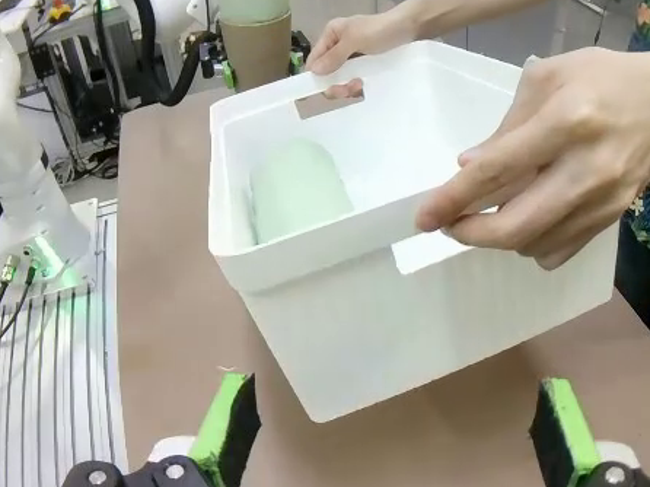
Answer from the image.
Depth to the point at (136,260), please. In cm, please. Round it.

70

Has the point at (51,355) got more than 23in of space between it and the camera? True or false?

true

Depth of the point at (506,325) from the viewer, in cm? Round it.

35

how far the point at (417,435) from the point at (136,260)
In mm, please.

446

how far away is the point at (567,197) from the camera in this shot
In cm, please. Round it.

21

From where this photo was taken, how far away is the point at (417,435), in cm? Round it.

49

